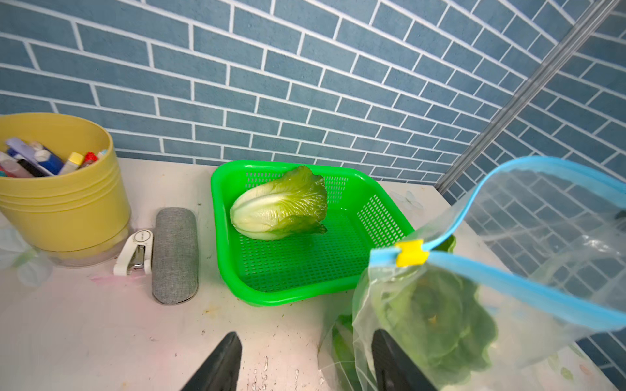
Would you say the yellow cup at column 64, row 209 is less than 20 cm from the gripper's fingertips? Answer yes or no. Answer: no
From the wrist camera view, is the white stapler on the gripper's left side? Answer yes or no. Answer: yes
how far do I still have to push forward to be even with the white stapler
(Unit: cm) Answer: 19.6
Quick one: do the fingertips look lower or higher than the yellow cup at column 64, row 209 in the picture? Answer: lower
